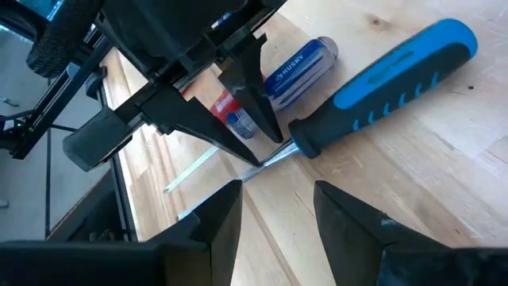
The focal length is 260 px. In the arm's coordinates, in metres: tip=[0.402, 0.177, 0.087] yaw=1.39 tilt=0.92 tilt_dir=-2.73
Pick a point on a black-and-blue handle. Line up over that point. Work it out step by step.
Black-and-blue handle: at (408, 71)
Going straight down, the gripper lands at: (346, 208)
Error right in the image ≈ 0.055 m
Error up in the image ≈ 0.072 m
Image right, in the arm's axes = (cos(yaw), sin(yaw)) = (cos(1.39), sin(1.39)) = (0.180, 0.984)
Image up, in the arm's axes = (-sin(yaw), cos(yaw)) = (-0.984, 0.180)
Move = error right × image right + error up × image up = 0.055 × (0.180, 0.984) + 0.072 × (-0.984, 0.180) = (-0.061, 0.067) m
Target = tip + move = (0.402, 0.177) + (-0.061, 0.067) = (0.341, 0.244) m
Distance to move = √((-0.061)² + 0.067²) = 0.091 m
Lined up to begin with (within 0.02 m)? 0.091 ≥ 0.02, so no
